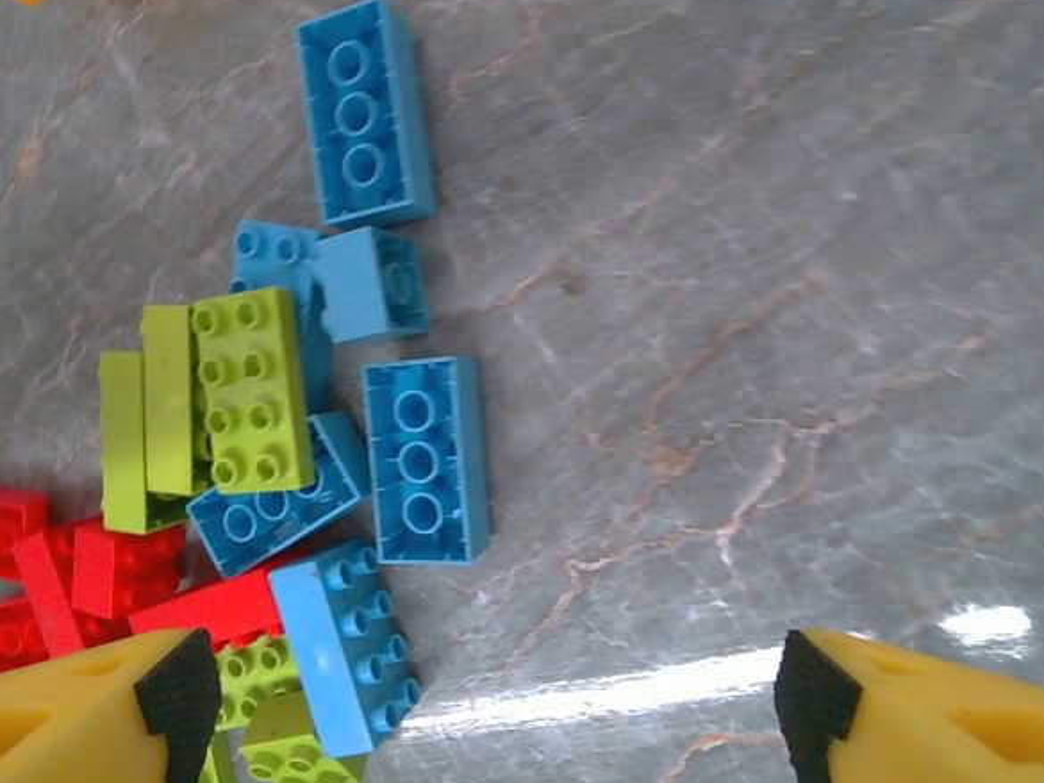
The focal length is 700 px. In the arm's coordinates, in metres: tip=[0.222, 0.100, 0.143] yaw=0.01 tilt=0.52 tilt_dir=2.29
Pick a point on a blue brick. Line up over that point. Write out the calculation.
Blue brick: at (356, 52)
Where the gripper would land: (644, 486)
Error right in the image ≈ -0.088 m
Error up in the image ≈ 0.135 m
Image right, in the arm's axes = (cos(yaw), sin(yaw)) = (cos(0.01), sin(0.01)) = (1.000, 0.010)
Image up, in the arm's axes = (-sin(yaw), cos(yaw)) = (-0.010, 1.000)
Move = error right * image right + error up * image up = -0.088 * (1.000, 0.010) + 0.135 * (-0.010, 1.000) = (-0.089, 0.134) m
Goal = tip + move = (0.222, 0.100) + (-0.089, 0.134) = (0.133, 0.234) m
Length of the move = sqrt((-0.089)^2 + 0.134^2) = 0.161 m
Lined up before moving (within 0.02 m)? 0.161 >= 0.02, so no
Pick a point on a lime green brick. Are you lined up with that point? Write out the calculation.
Lime green brick: at (248, 370)
Where the gripper would land: (644, 486)
Error right in the image ≈ -0.118 m
Error up in the image ≈ 0.035 m
Image right, in the arm's axes = (cos(yaw), sin(yaw)) = (cos(0.01), sin(0.01)) = (1.000, 0.010)
Image up, in the arm's axes = (-sin(yaw), cos(yaw)) = (-0.010, 1.000)
Move = error right * image right + error up * image up = -0.118 * (1.000, 0.010) + 0.035 * (-0.010, 1.000) = (-0.118, 0.034) m
Goal = tip + move = (0.222, 0.100) + (-0.118, 0.034) = (0.104, 0.134) m
Length of the move = sqrt((-0.118)^2 + 0.034^2) = 0.123 m
Lined up (within 0.02 m)? 0.123 >= 0.02, so no
